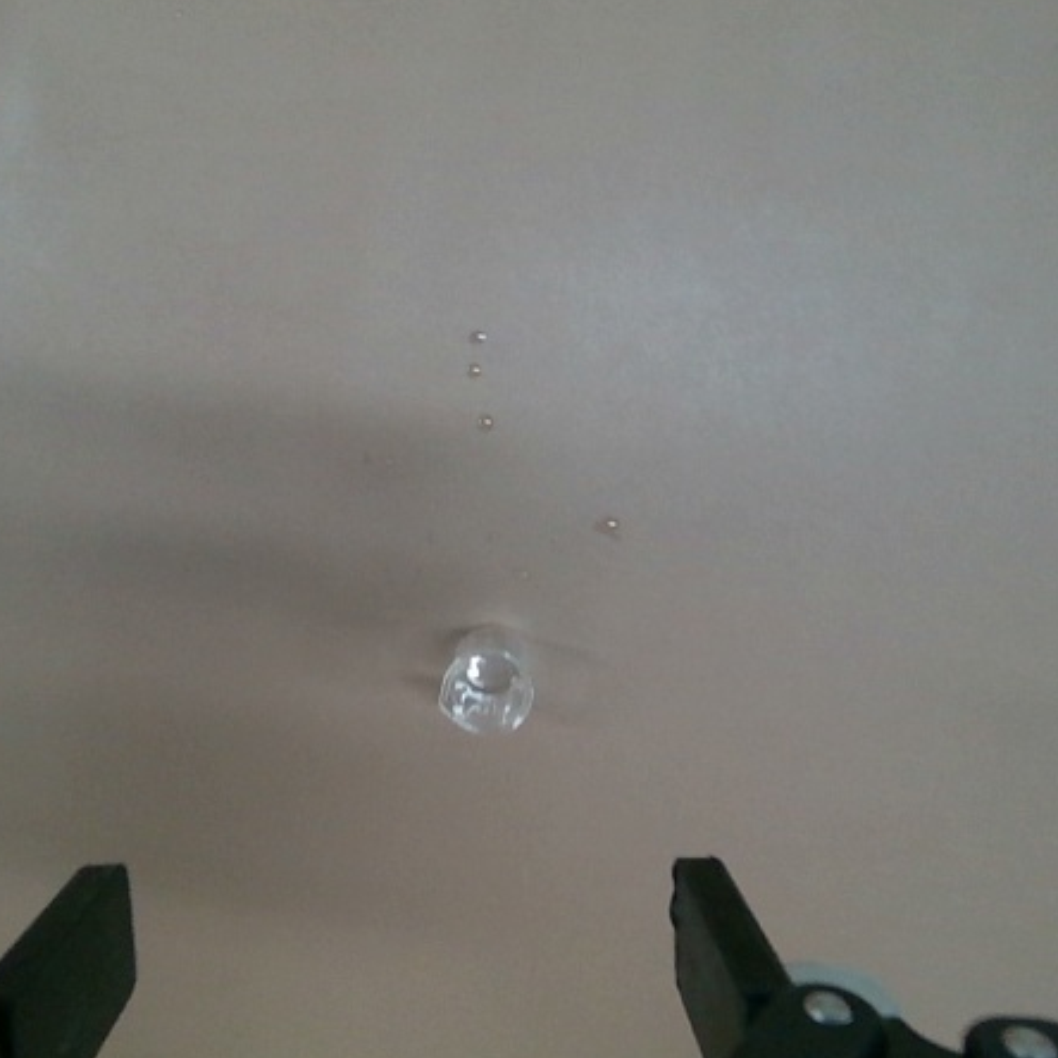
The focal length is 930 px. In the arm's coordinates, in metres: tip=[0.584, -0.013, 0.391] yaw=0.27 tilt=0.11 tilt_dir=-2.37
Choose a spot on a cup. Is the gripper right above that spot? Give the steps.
Cup: at (484, 685)
Spot straight below the gripper: (504, 526)
Gap right in the picture ≈ -0.013 m
Gap up in the picture ≈ -0.099 m
Picture right, in the arm's axes = (cos(yaw), sin(yaw)) = (cos(0.27), sin(0.27)) = (0.964, 0.267)
Picture up, in the arm's axes = (-sin(yaw), cos(yaw)) = (-0.267, 0.964)
Move = gap right × picture right + gap up × picture up = -0.013 × (0.964, 0.267) + (-0.099) × (-0.267, 0.964) = (0.014, -0.099) m
New position = tip + move = (0.584, -0.013) + (0.014, -0.099) = (0.598, -0.112) m
Distance to move = √(0.014² + (-0.099)²) = 0.100 m
Lined up (within 0.02 m)? 0.100 ≥ 0.02, so no
